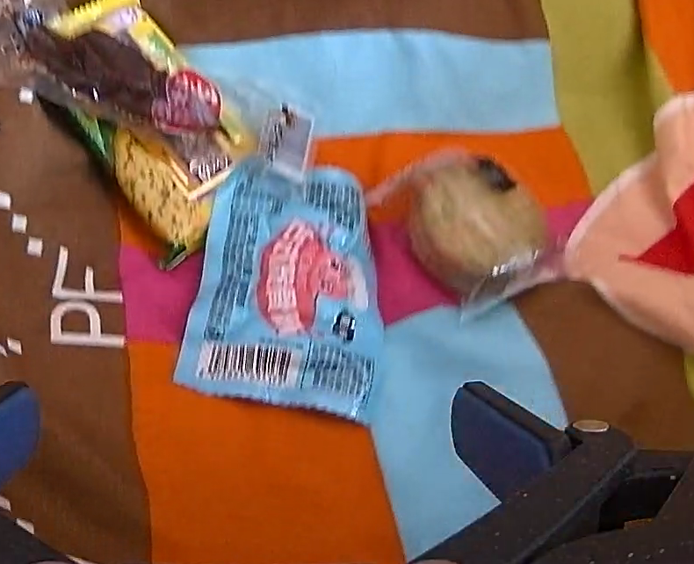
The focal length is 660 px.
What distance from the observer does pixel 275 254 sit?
21.6 cm

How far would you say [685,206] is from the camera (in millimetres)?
261

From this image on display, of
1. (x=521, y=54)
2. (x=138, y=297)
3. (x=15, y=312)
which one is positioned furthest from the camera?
(x=521, y=54)

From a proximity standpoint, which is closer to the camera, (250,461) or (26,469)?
(26,469)

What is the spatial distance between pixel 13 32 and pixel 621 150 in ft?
0.850

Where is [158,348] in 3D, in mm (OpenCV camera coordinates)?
(-56, 20, 191)

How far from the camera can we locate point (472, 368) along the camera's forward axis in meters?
0.210

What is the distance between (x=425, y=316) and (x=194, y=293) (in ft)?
0.255

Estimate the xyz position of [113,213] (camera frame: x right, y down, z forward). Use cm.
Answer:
(-8.0, -2.3, 21.5)

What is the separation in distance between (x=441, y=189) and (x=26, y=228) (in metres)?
0.139

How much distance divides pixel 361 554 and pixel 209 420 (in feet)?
0.191

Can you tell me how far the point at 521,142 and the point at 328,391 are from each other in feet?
0.481

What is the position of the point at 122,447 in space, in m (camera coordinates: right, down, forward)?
(-0.059, 0.045, 0.166)

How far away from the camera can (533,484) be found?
0.086m

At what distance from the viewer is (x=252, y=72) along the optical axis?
0.806 ft

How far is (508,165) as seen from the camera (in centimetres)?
27.0

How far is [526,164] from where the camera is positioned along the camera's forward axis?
271 mm

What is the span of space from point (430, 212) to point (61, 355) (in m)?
0.130

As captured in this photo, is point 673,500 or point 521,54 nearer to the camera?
point 673,500

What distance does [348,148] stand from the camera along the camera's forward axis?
9.90 inches

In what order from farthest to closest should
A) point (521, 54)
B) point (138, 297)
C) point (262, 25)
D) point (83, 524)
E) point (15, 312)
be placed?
point (521, 54) → point (262, 25) → point (138, 297) → point (15, 312) → point (83, 524)

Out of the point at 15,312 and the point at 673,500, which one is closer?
the point at 673,500

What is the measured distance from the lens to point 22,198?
18.6cm
